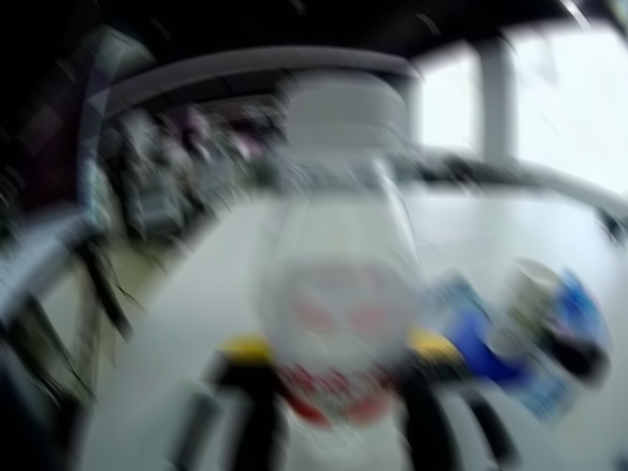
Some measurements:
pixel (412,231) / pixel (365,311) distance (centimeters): 47
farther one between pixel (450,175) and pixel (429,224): pixel (450,175)
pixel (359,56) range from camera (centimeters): 308
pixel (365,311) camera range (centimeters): 6
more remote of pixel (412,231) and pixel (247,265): pixel (412,231)
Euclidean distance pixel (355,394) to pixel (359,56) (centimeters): 438
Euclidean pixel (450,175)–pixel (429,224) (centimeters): 218
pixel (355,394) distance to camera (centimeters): 7
